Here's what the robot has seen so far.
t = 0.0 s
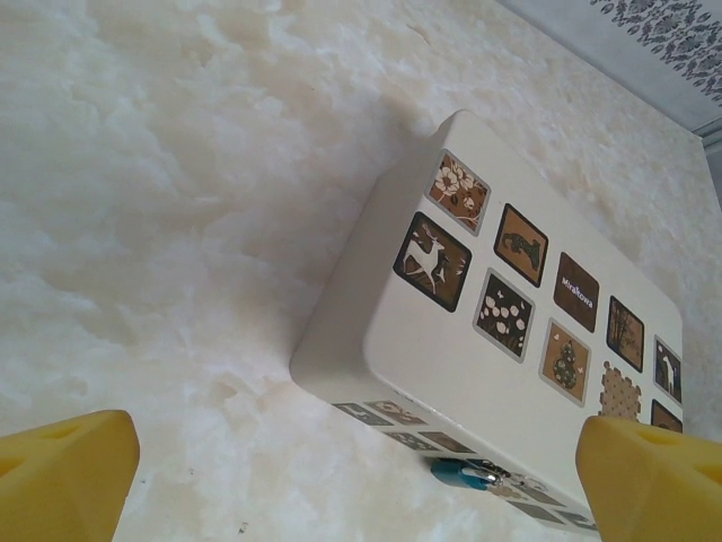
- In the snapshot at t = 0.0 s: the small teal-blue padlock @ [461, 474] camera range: 253 millimeters.
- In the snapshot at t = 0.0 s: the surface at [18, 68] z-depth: 224 millimeters.
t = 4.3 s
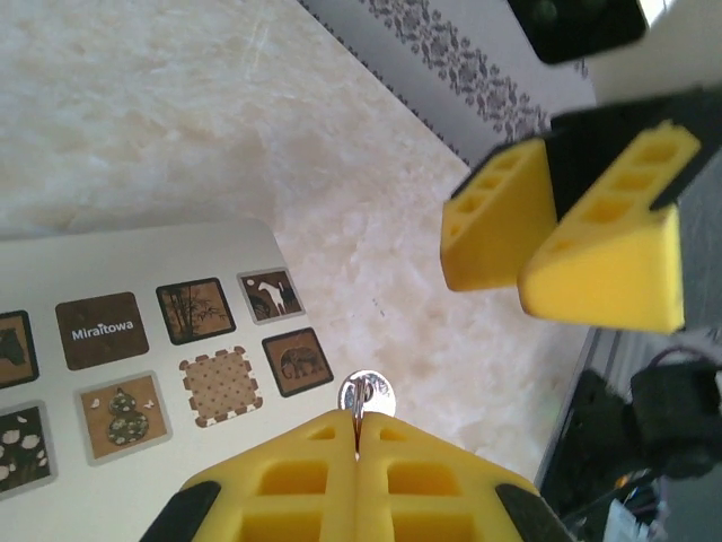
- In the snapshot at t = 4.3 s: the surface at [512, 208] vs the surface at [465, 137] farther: The surface at [465, 137].
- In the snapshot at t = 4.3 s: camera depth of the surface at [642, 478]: 459 millimeters.
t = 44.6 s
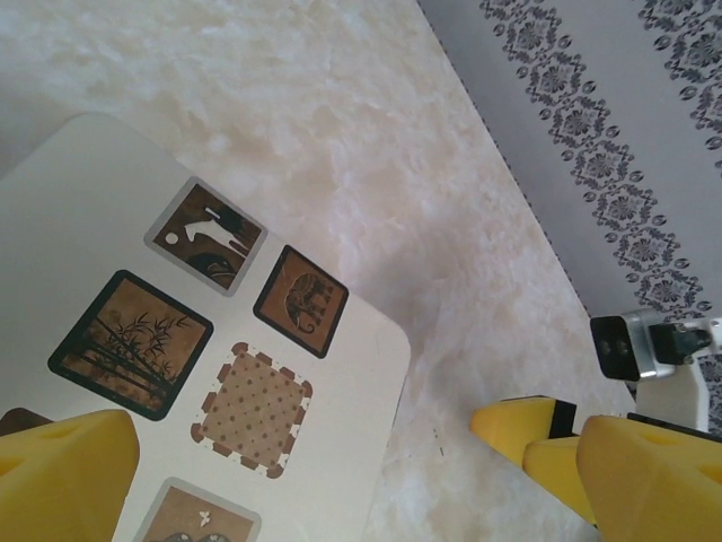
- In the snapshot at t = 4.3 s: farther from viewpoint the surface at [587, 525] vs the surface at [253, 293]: The surface at [587, 525].
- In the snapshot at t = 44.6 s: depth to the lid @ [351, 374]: 199 millimeters.
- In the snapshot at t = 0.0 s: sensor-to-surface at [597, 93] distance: 569 millimeters.
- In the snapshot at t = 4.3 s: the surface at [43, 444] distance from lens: 202 millimeters.
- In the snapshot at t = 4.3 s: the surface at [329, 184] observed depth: 507 millimeters.
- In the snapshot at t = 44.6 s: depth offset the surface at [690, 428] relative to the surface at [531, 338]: -213 millimeters.
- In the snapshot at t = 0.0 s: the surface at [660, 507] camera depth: 71 millimeters.
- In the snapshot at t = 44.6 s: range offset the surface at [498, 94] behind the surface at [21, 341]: 450 millimeters.
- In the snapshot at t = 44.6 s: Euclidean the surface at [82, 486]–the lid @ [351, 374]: 131 millimeters.
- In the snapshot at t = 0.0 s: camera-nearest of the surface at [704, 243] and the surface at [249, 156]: The surface at [249, 156].
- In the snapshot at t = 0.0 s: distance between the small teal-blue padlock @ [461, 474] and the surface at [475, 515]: 61 millimeters.
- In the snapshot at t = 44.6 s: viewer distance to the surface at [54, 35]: 249 millimeters.
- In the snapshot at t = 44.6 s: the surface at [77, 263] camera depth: 144 millimeters.
